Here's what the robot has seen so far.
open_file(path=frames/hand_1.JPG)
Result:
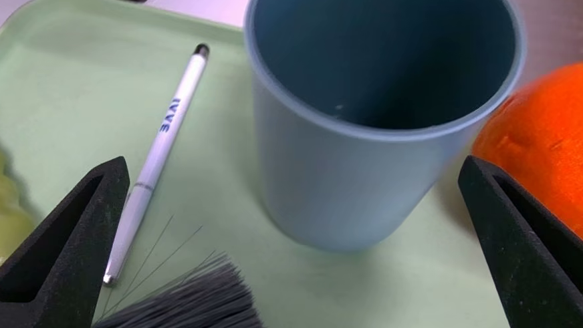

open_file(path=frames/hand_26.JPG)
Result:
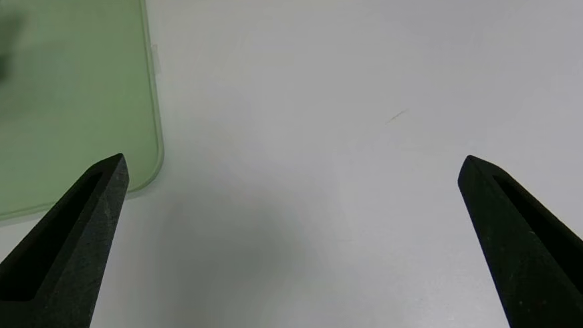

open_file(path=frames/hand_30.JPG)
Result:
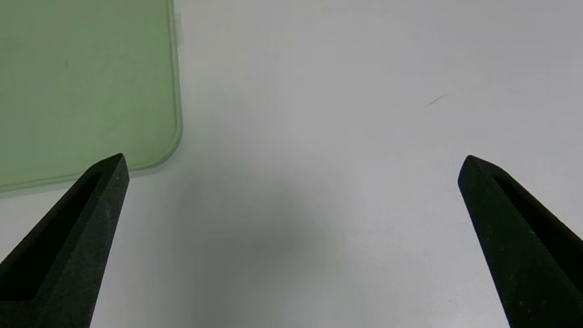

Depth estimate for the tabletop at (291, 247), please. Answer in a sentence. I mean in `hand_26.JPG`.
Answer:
I'd estimate 0.345 m.
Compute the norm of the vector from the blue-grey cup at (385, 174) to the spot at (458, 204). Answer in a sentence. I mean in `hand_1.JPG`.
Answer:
They're about 0.100 m apart.
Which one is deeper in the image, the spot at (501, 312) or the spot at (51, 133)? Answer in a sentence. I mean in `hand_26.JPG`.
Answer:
The spot at (51, 133) is farther.
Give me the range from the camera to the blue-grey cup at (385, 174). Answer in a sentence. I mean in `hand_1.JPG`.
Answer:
Its depth is about 0.126 m.
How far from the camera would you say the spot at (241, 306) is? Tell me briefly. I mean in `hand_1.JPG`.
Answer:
Depth: 0.145 m.
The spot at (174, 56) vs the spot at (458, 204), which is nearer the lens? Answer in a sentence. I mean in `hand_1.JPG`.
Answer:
The closer one is the spot at (458, 204).
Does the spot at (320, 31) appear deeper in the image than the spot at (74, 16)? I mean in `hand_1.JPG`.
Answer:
no
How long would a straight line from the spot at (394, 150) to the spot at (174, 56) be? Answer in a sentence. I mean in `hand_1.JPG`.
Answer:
I get 0.172 m.
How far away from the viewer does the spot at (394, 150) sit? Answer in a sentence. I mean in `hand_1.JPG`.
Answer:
The camera is 0.115 m from the spot at (394, 150).
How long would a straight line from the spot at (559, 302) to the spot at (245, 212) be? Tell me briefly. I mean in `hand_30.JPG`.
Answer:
roughly 0.269 m
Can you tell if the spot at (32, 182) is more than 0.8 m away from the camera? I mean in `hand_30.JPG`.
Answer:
no
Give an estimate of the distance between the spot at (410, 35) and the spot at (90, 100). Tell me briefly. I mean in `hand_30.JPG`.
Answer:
roughly 0.273 m
